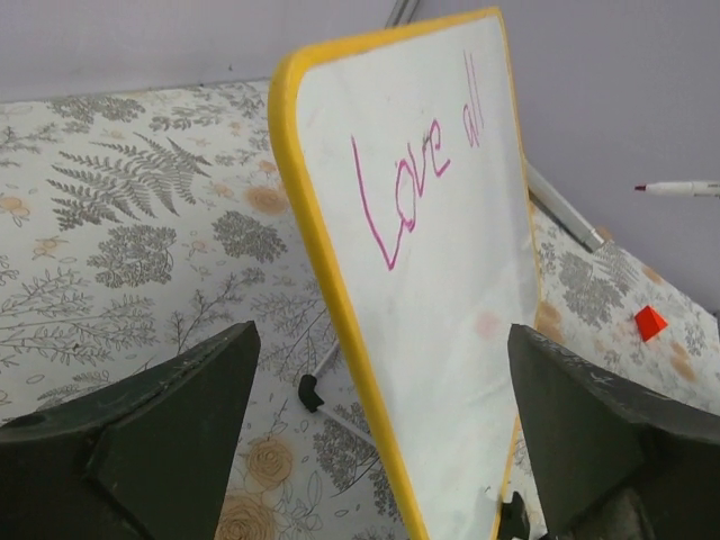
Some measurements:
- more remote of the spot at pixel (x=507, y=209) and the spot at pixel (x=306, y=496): spot at pixel (x=507, y=209)
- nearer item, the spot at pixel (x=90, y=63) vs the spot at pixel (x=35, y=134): spot at pixel (x=35, y=134)
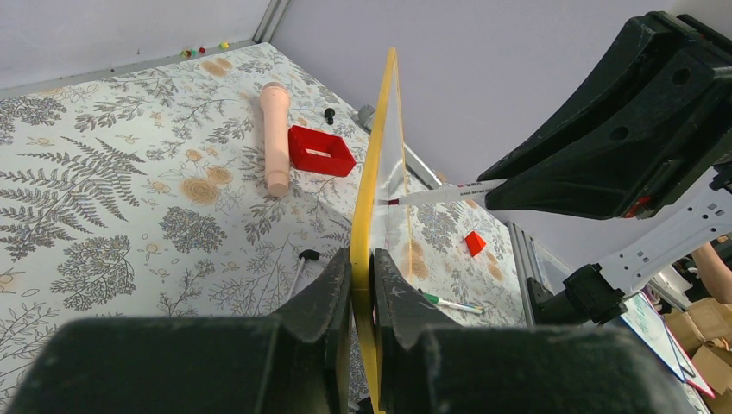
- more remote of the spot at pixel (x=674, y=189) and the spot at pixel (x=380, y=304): spot at pixel (x=674, y=189)
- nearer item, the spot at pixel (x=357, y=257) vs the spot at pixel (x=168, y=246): spot at pixel (x=357, y=257)
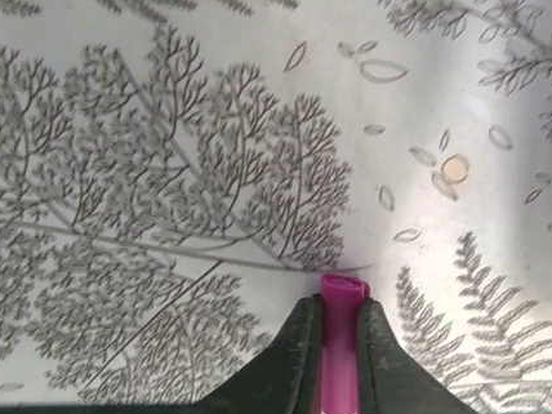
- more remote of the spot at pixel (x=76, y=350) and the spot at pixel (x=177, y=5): spot at pixel (x=76, y=350)
